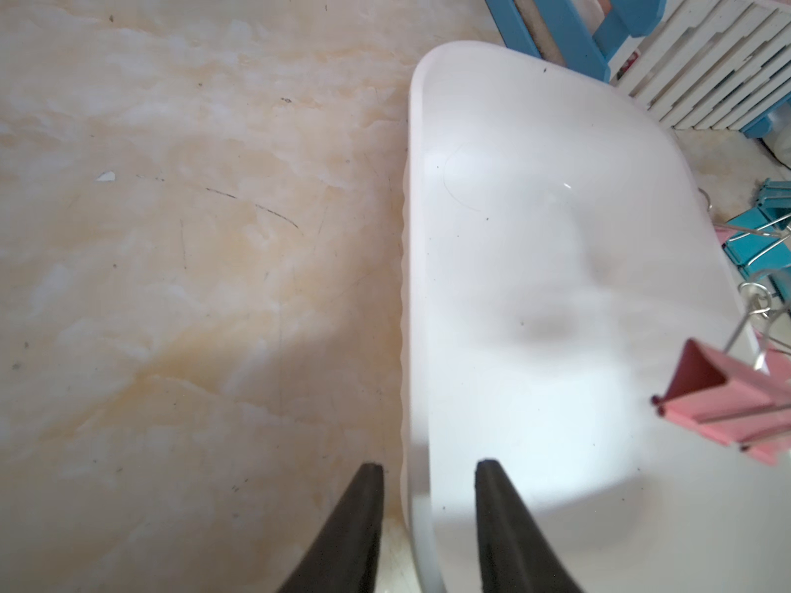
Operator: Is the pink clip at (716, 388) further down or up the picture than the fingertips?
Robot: up
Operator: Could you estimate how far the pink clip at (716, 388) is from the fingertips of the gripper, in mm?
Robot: 94 millimetres
